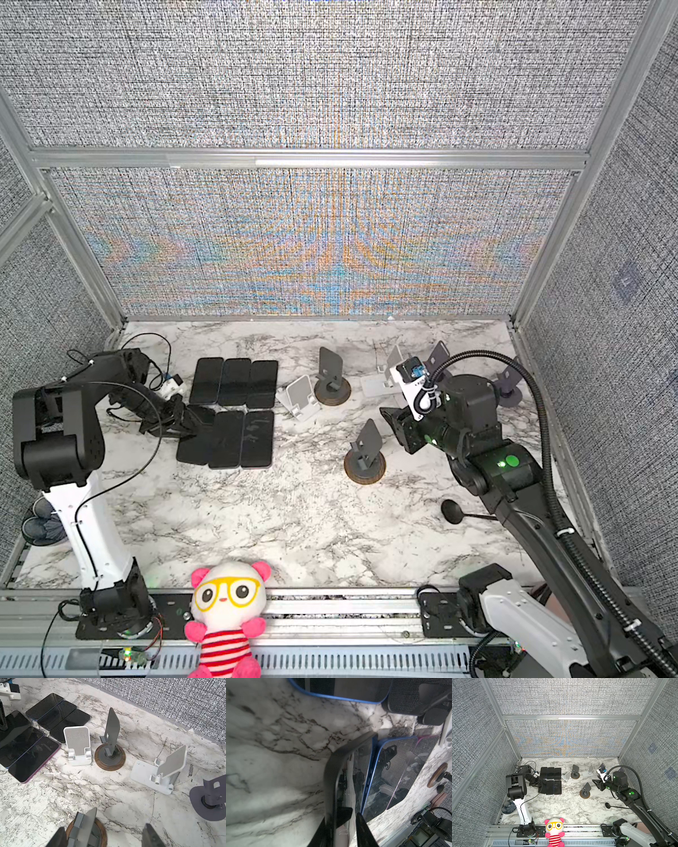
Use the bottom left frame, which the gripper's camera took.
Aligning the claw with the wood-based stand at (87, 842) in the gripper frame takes 14 millimetres left and 87 millimetres down.
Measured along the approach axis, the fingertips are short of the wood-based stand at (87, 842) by 50 millimetres.
